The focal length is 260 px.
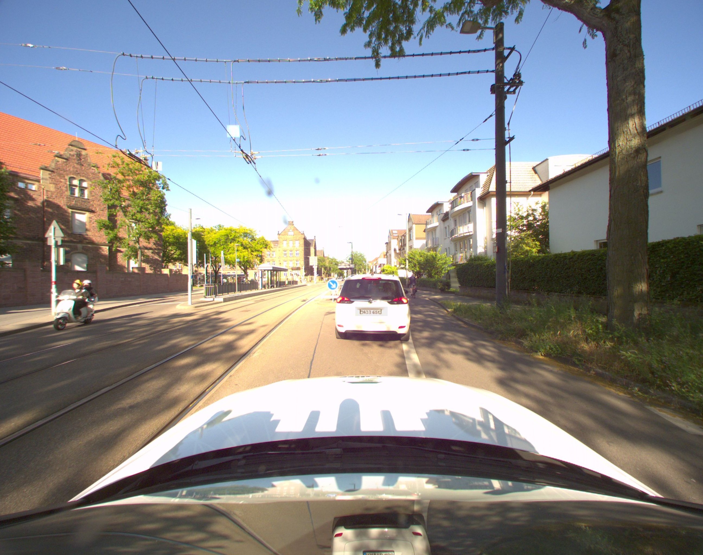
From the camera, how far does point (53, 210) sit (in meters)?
28.9

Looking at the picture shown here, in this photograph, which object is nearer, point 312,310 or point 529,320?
point 529,320

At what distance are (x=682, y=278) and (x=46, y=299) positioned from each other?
94.4 feet

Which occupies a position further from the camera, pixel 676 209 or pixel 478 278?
pixel 478 278

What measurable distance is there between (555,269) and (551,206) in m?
9.15

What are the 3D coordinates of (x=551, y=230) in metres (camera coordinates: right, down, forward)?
(12.48, -2.85, 16.81)

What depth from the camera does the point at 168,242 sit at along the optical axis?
54.2 metres

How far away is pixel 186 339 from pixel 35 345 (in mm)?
3491

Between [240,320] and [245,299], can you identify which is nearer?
[240,320]

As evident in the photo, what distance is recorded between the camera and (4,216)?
54.6 ft

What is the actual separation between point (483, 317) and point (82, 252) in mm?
42793

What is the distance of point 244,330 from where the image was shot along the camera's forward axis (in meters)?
7.90

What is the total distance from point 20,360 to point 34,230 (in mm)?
36126

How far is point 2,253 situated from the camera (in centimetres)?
1600

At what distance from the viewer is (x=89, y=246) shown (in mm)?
31339

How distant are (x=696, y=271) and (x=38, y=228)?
47838 millimetres

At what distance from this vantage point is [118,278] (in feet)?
73.0

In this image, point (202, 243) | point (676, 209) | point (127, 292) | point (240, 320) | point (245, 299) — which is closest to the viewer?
point (240, 320)

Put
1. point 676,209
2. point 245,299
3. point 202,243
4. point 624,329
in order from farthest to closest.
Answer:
point 202,243
point 245,299
point 676,209
point 624,329

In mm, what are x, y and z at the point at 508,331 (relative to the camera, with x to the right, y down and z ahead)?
(3618, 1293, 6262)

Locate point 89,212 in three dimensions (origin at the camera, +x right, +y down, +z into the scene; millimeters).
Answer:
(-31869, -7534, 31363)

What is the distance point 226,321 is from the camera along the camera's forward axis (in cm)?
966

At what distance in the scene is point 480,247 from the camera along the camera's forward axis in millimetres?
24650
